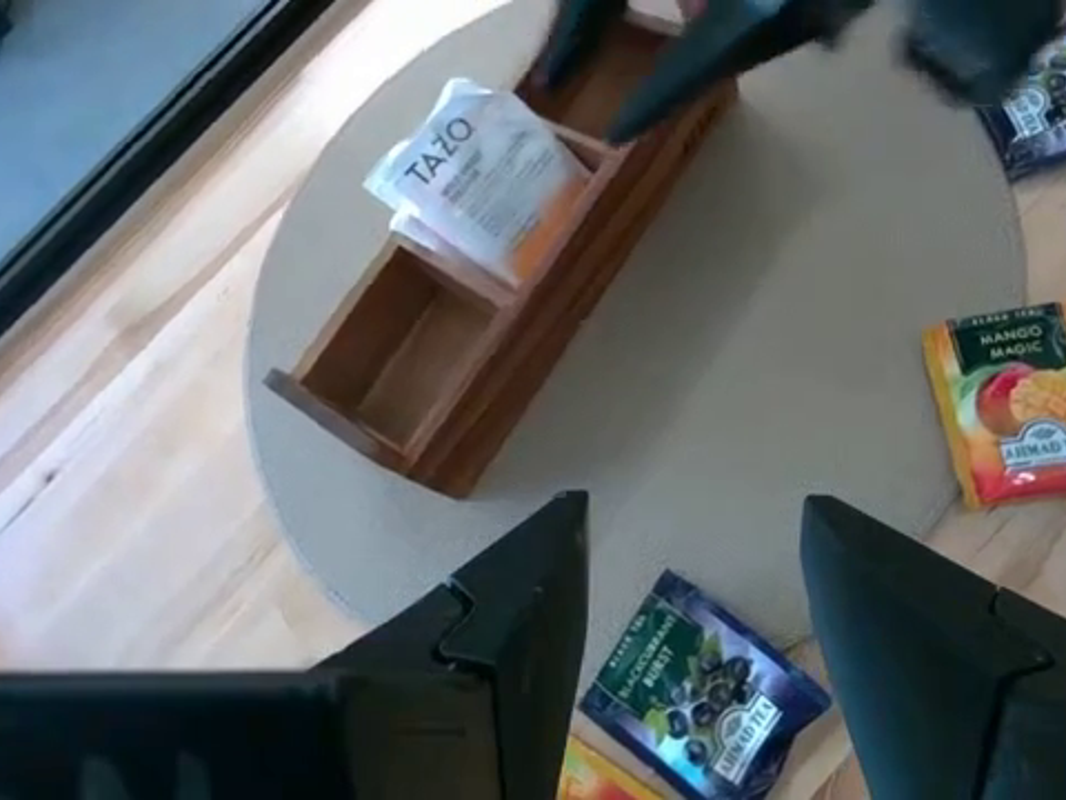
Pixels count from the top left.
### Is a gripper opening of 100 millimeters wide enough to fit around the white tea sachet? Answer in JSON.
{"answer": true}

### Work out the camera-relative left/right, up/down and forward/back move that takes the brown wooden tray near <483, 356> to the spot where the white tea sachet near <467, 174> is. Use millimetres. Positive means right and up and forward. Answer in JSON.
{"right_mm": -10, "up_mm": 78, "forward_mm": 14}

